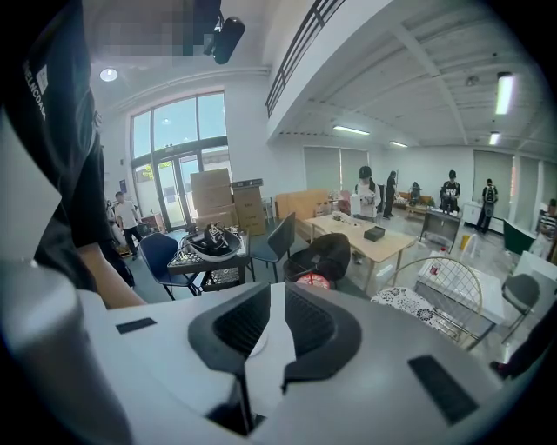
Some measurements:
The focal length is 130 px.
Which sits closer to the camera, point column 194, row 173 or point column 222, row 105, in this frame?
point column 194, row 173
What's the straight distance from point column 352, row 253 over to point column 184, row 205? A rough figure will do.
476 cm
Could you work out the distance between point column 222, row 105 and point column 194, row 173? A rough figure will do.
291 cm
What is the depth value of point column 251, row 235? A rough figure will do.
287 cm
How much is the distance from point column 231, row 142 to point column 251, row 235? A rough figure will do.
281 cm
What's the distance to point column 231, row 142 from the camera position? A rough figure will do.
346 cm
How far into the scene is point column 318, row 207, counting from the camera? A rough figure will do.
426 cm
